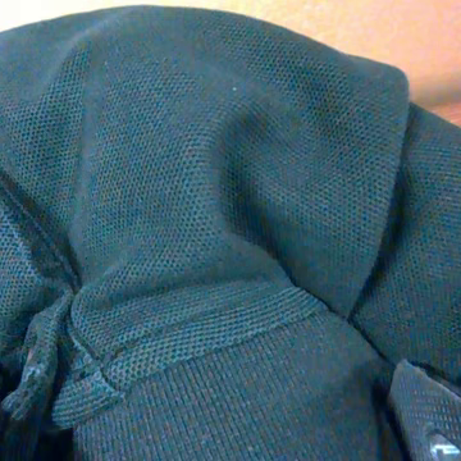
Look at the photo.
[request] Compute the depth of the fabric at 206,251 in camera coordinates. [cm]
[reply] 8.6
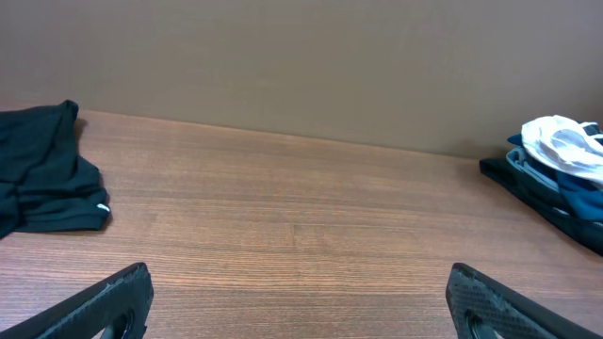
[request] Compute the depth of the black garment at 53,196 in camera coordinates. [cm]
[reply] 32.8
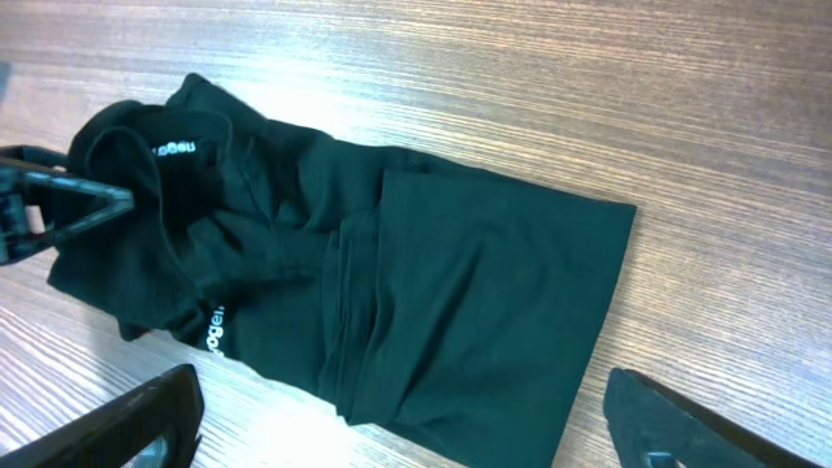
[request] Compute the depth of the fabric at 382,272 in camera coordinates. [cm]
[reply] 29.0
